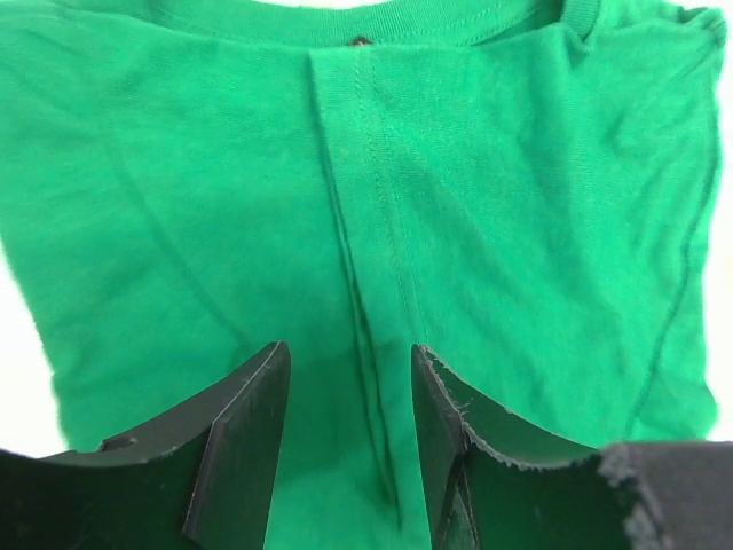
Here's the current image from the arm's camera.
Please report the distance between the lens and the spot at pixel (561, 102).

About 7 inches.

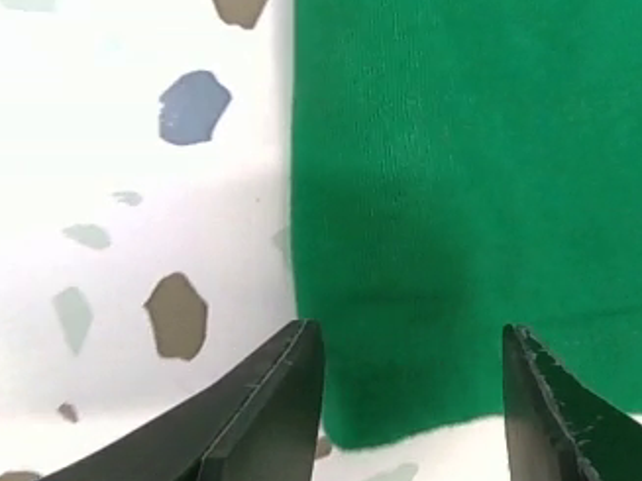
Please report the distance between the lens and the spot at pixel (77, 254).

About 6 inches.

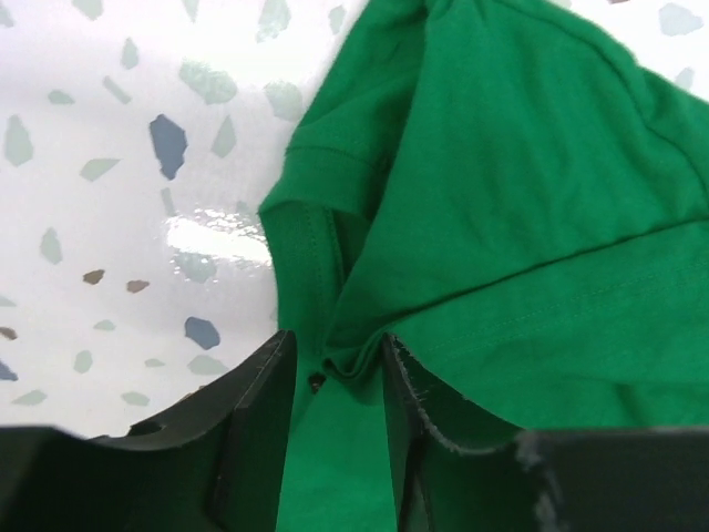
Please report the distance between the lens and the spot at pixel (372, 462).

About 7 inches.

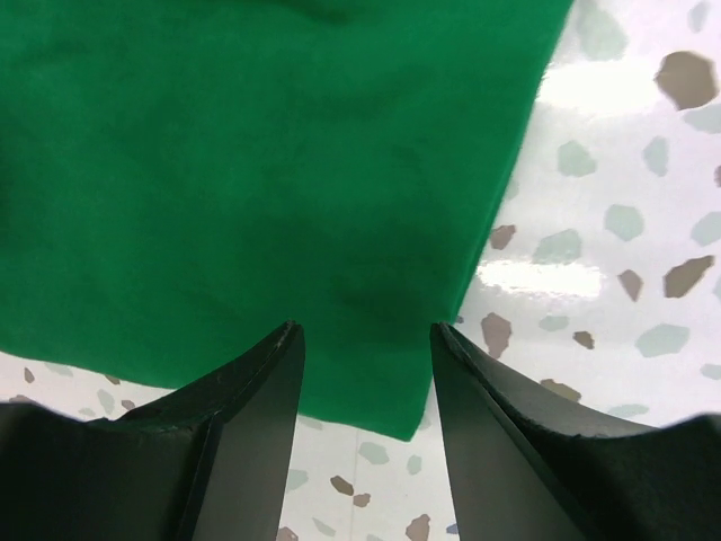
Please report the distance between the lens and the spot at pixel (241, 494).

About 3 inches.

